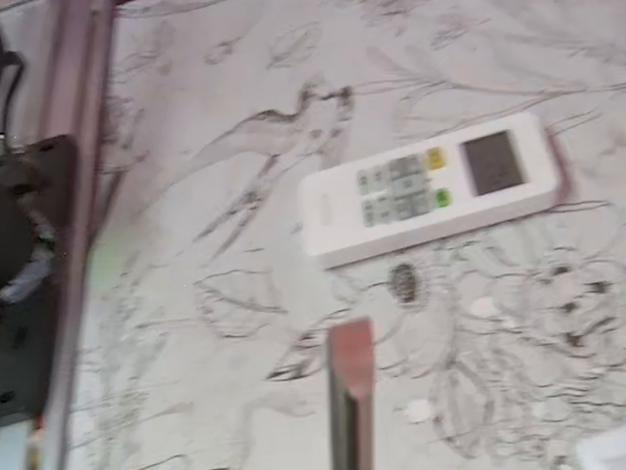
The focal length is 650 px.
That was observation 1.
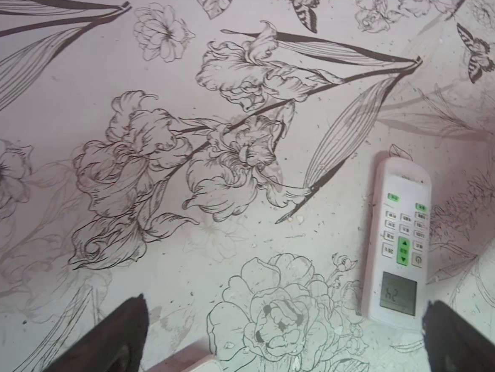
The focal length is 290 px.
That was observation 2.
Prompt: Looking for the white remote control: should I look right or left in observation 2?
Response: right

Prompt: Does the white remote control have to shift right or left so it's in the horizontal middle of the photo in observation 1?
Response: left

